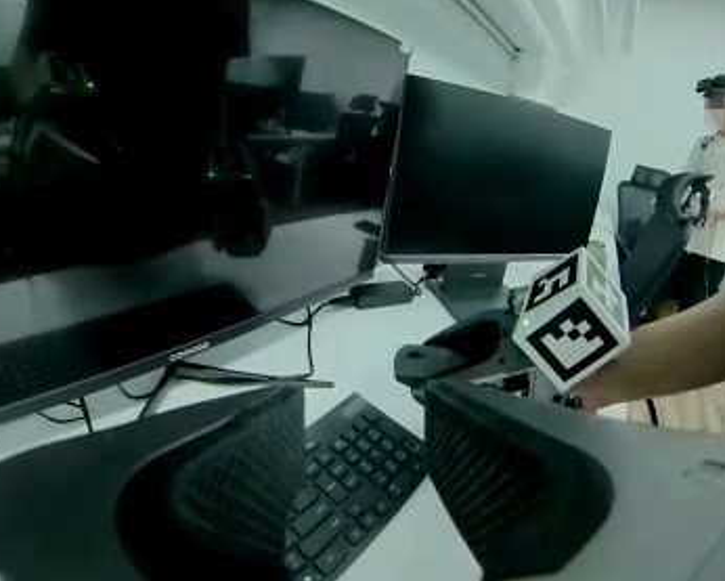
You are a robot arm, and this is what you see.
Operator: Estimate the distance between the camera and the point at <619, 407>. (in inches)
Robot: Roughly 17.3 inches from the viewpoint.
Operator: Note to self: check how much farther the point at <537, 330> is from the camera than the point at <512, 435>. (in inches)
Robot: 5.9 inches behind.
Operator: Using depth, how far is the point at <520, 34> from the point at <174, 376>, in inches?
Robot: 83.5 inches
